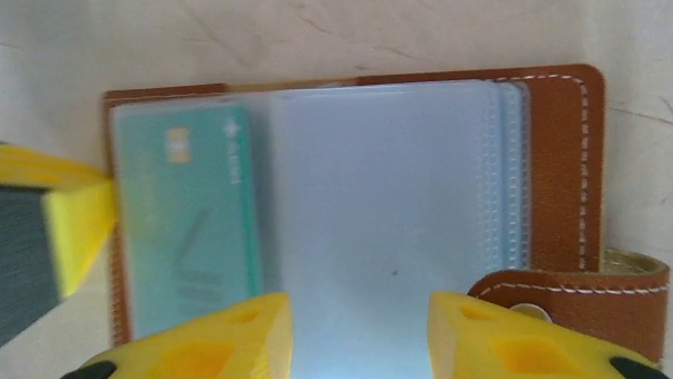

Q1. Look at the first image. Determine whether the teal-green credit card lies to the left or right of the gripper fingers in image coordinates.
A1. left

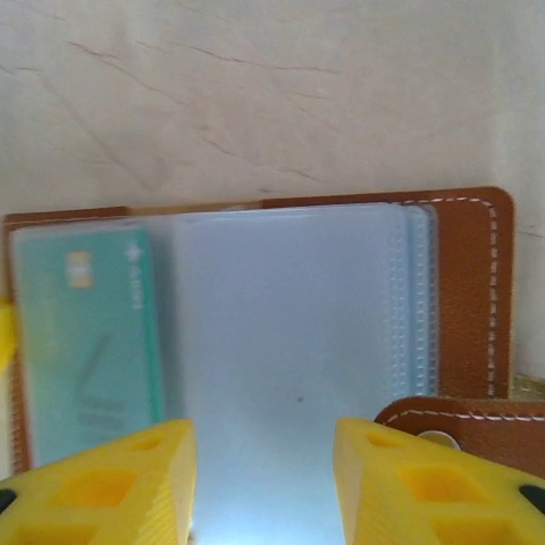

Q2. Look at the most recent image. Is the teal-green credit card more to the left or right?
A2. left

